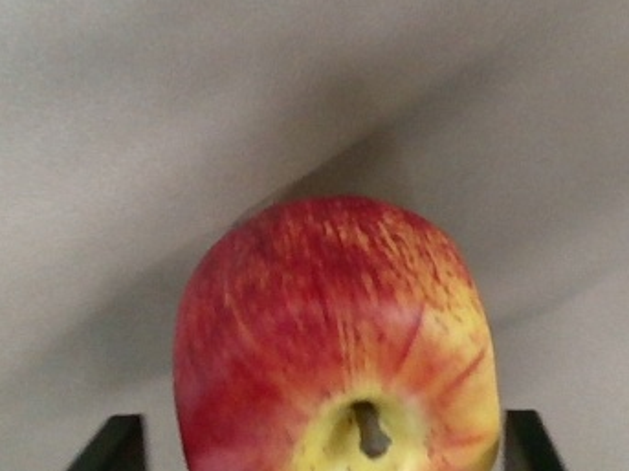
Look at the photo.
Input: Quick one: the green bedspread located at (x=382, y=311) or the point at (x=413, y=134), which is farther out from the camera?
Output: not in the image
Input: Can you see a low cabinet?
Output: no
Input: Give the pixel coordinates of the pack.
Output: not found
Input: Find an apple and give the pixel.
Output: (x=334, y=374)
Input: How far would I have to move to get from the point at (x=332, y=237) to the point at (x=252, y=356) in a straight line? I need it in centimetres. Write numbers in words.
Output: three centimetres
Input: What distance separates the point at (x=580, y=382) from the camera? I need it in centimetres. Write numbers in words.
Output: twenty-two centimetres
